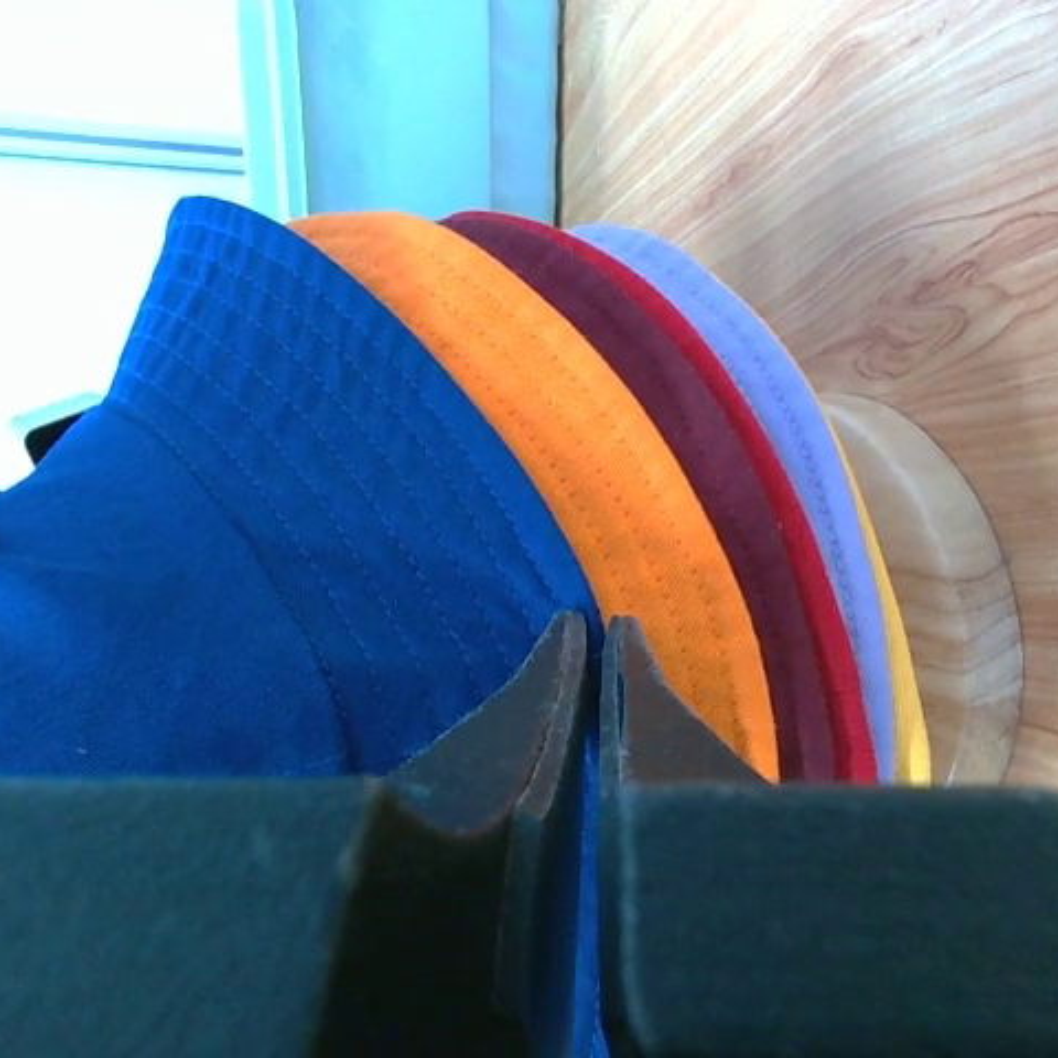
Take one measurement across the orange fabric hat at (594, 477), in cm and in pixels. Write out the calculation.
Actual span ≈ 11.8 cm
Edges: (383, 212), (768, 695)
Span in the image = sqrt((768 - 383)^2 + (695 - 212)^2) = 618 px
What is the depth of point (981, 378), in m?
0.23
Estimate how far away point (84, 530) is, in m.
0.15
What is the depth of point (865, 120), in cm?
25.9
